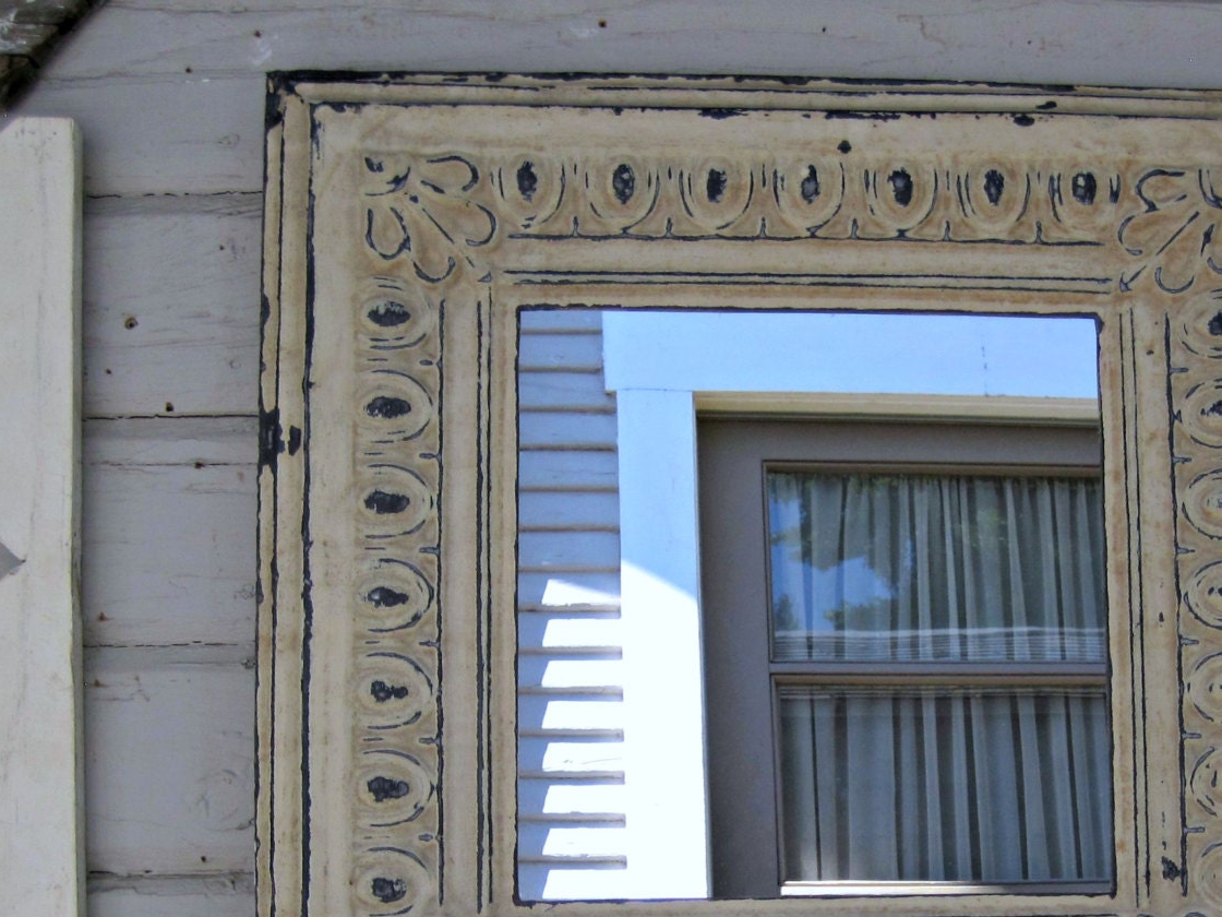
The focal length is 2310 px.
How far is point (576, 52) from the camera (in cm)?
134.7
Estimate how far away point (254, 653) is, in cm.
131.2
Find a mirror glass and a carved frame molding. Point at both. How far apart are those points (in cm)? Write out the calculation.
Mirror glass: at (809, 605), depth: about 132.8 cm
Carved frame molding: at (439, 624), depth: about 129.4 cm
Difference across the image: about 20.8 cm
Depth difference = 132.8 - 129.4 = 3.4 cm
Distance = sqrt(difference across the image^2 + depth difference^2) = sqrt(20.8^2 + 3.4^2) = 21.1 cm
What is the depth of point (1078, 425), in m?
1.342
